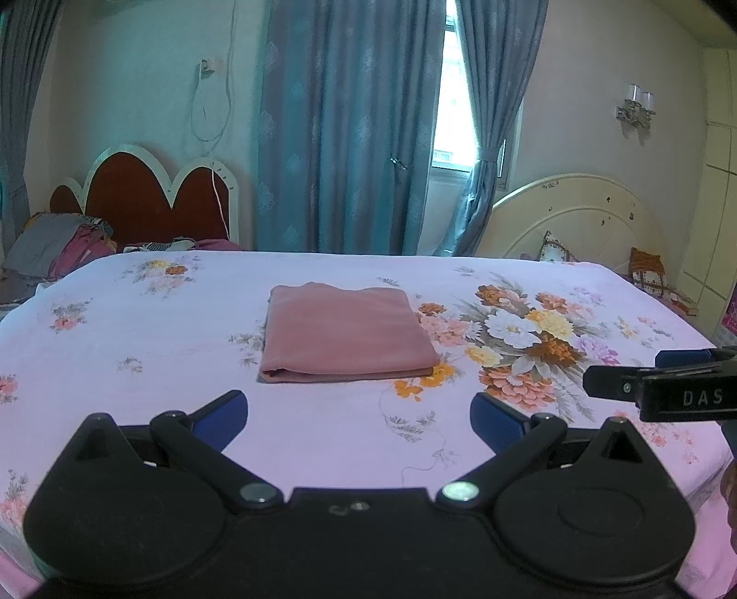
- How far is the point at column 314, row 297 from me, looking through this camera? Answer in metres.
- 0.61 meters
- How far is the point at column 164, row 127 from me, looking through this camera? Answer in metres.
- 1.38 meters
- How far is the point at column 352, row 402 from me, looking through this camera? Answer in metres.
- 0.42 meters
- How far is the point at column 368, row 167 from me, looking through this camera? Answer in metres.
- 1.52 meters
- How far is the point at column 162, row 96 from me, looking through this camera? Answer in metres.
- 1.31 meters
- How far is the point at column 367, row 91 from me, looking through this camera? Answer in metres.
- 1.34 meters
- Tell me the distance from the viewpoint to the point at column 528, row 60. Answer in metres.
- 1.26 meters
